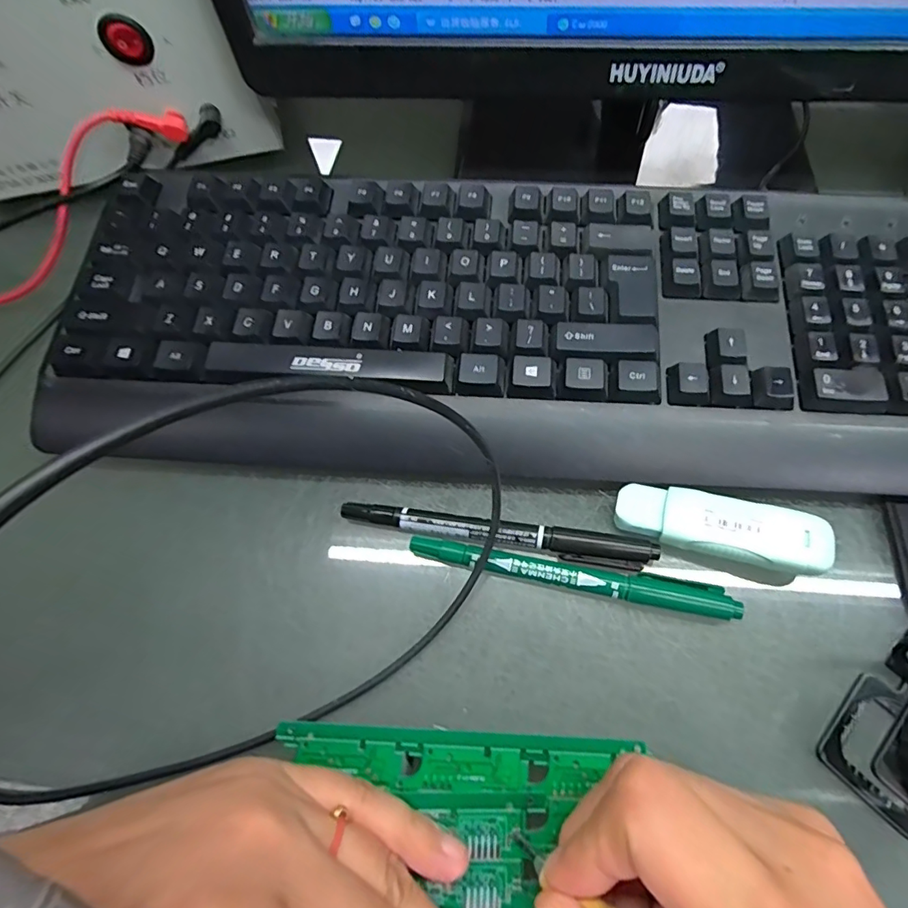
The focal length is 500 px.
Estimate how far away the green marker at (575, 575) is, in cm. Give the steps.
Opposite edges: (408, 547), (744, 608)
Real span parallel to the image plane ≈ 14.5 cm
Apparent span = √((744 − 408)² + (608 − 547)²) = 341 px
Distance = focal length × real span ÷ apparent span = 500 × 14.5 ÷ 341 = 21.3 cm
